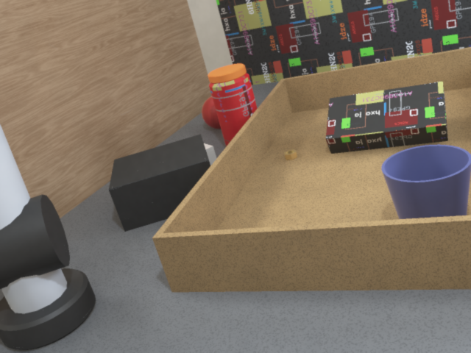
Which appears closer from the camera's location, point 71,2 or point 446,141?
point 446,141

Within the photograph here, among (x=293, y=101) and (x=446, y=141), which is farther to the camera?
(x=293, y=101)

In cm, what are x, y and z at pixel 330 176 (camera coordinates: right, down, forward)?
(14.1, -0.1, 80.7)

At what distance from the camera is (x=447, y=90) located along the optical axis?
1012 mm

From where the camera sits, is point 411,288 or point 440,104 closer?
point 411,288

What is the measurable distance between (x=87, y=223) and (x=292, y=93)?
0.487 m

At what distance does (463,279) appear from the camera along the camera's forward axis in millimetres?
511

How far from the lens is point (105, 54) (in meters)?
1.161

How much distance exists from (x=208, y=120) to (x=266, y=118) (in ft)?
0.625

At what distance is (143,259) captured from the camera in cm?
72.7

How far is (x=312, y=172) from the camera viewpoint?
2.742 ft

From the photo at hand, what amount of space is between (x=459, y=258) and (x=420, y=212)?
0.072 metres

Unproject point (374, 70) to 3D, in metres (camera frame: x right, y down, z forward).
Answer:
(0.264, -0.202, 1.037)

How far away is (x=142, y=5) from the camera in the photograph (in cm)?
127.1

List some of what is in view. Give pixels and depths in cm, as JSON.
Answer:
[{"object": "box", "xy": [156, 181], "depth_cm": 79.9}]

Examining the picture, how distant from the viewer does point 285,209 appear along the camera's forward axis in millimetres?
746

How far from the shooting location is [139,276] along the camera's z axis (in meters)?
0.691

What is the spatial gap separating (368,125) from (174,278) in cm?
40.1
